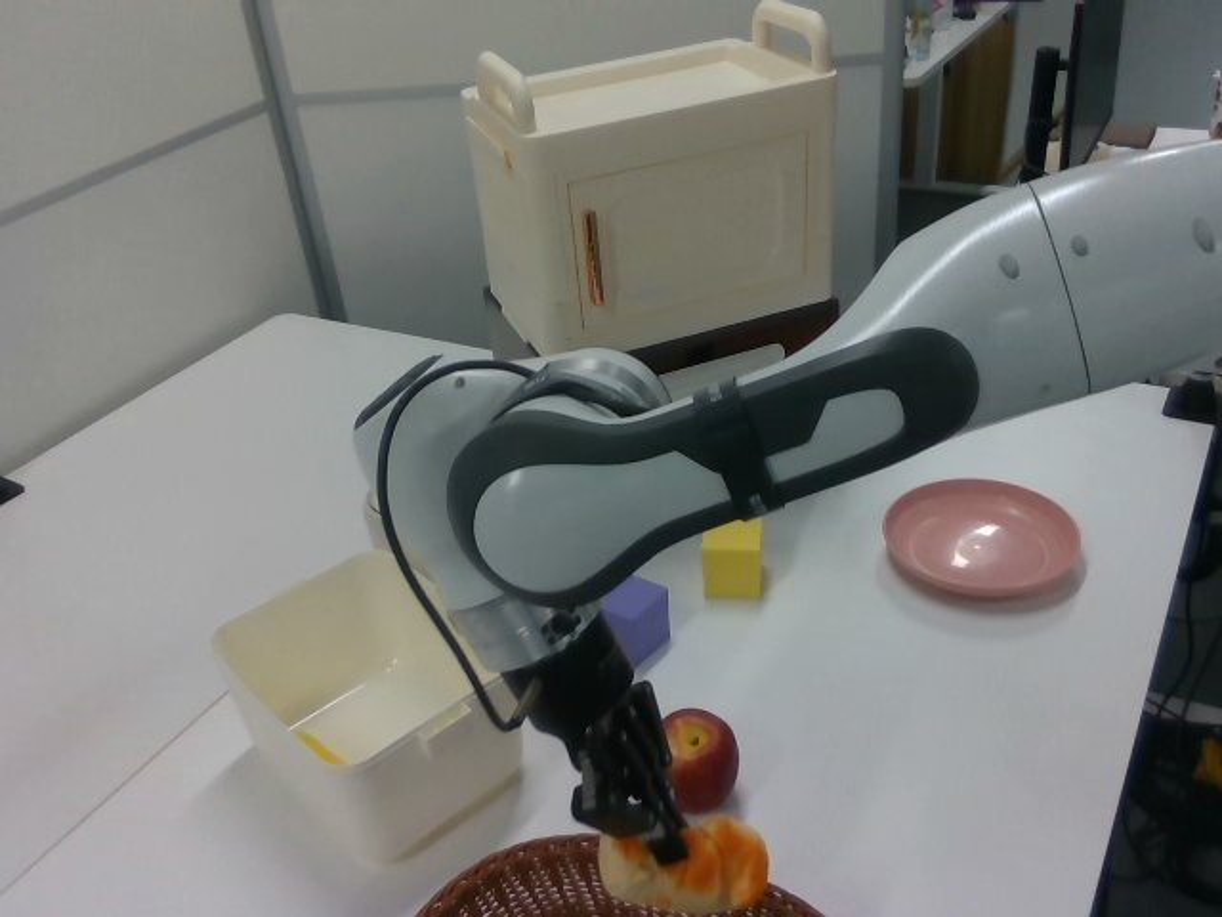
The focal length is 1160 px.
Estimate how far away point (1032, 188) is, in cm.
56.2
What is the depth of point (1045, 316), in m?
0.53
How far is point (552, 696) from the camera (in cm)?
69.4
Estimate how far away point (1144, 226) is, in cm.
52.1
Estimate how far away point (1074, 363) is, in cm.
54.2
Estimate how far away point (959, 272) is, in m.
0.54
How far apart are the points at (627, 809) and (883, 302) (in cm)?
34.6
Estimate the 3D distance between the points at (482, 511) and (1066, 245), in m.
0.29
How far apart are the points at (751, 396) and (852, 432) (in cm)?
4.9
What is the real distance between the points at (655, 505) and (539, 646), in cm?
17.0
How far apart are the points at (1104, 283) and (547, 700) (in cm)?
38.3
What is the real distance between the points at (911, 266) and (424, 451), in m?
0.28
